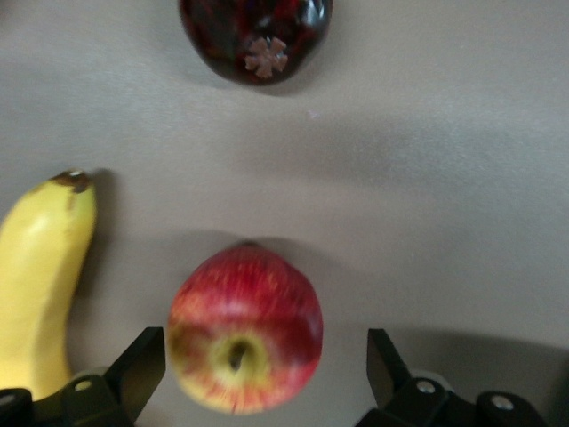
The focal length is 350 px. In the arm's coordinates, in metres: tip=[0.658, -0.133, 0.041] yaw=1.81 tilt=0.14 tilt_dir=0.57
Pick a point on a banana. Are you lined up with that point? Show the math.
Banana: pixel (46, 231)
Going straight down, the gripper lands at: (265, 347)
Offset right in the picture ≈ -0.099 m
Offset up in the picture ≈ 0.058 m
Picture right, in the arm's axes = (cos(yaw), sin(yaw)) = (cos(1.81), sin(1.81)) = (-0.237, 0.972)
Picture up, in the arm's axes = (-sin(yaw), cos(yaw)) = (-0.972, -0.237)
Move = offset right · picture right + offset up · picture up = -0.099 · (-0.237, 0.972) + 0.058 · (-0.972, -0.237) = (-0.033, -0.110) m
Target = tip + move = (0.658, -0.133) + (-0.033, -0.110) = (0.625, -0.243) m
Distance to move = √((-0.033)² + (-0.110)²) = 0.115 m
Lined up (within 0.02 m)? 0.115 ≥ 0.02, so no
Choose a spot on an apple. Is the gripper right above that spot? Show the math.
Apple: pixel (244, 334)
Going straight down, the gripper lands at: (265, 347)
Offset right in the picture ≈ -0.007 m
Offset up in the picture ≈ 0.021 m
Picture right, in the arm's axes = (cos(yaw), sin(yaw)) = (cos(1.81), sin(1.81)) = (-0.237, 0.972)
Picture up, in the arm's axes = (-sin(yaw), cos(yaw)) = (-0.972, -0.237)
Move = offset right · picture right + offset up · picture up = -0.007 · (-0.237, 0.972) + 0.021 · (-0.972, -0.237) = (-0.019, -0.012) m
Target = tip + move = (0.658, -0.133) + (-0.019, -0.012) = (0.639, -0.145) m
Distance to move = √((-0.019)² + (-0.012)²) = 0.022 m
Lined up (within 0.02 m)? 0.022 ≥ 0.02, so no
